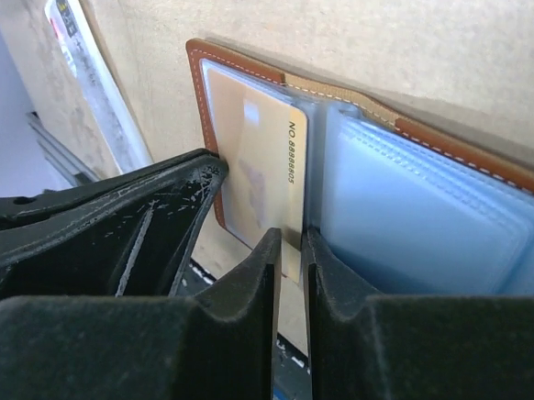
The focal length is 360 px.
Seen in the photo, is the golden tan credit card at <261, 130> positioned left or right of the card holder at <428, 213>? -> Left.
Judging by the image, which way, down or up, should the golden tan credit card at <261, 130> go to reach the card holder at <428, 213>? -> Down.
